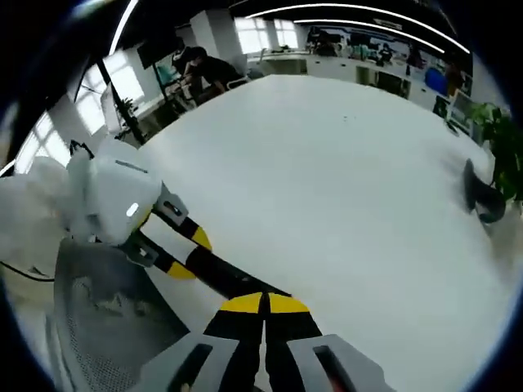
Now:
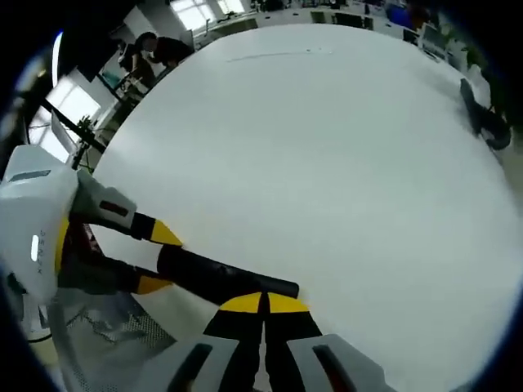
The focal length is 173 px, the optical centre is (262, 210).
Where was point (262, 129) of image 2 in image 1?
[293, 183]
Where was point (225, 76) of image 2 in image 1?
[273, 122]
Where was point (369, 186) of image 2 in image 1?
[357, 243]
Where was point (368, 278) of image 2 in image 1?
[341, 304]
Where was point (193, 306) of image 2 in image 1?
[208, 297]
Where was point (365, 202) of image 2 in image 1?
[351, 253]
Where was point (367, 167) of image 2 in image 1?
[360, 229]
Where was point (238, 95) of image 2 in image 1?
[280, 147]
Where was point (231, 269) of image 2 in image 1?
[248, 278]
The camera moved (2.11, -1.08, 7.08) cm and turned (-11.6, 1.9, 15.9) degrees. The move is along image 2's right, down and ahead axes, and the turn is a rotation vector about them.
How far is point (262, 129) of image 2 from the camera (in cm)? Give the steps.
Match in image 1: (293, 183)
Lens distortion: too large to triangulate
Depth by eye ≈ 20.3 cm
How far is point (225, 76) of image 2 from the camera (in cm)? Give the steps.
Match in image 1: (273, 122)
Lens distortion: too large to triangulate
Depth by eye ≈ 30.2 cm
